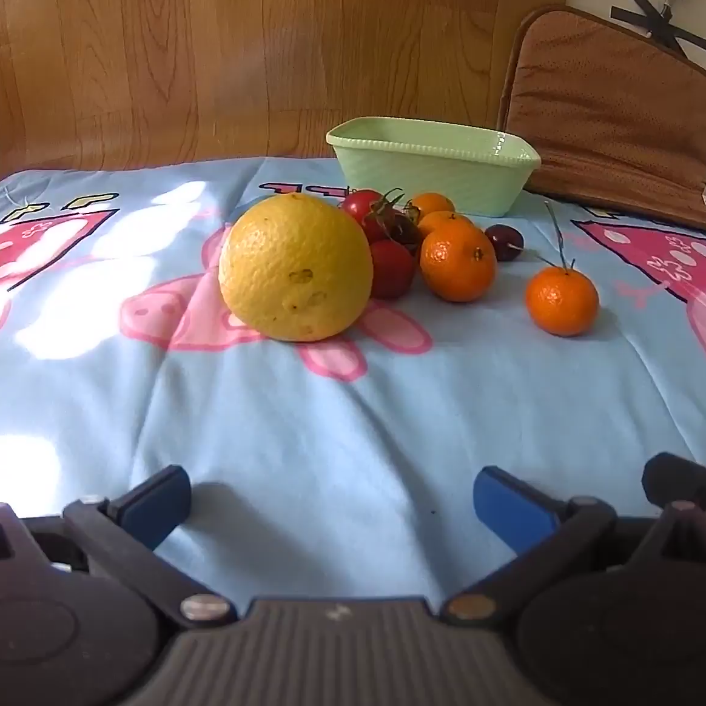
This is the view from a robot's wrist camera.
Operator: If the image is rotated 180 degrees, which side of the big yellow citrus near <295, 267> does the dark cherry near <504, 241> end up on: left or right?
Robot: left
Operator: Someone says the big yellow citrus near <295, 267> is farther from the camera than the dark cherry near <504, 241>. Are they right?
Robot: no
Operator: If the big yellow citrus near <295, 267> were moved to exactly where the dark cherry near <504, 241> is, would it look smaller in the photo?
Robot: yes
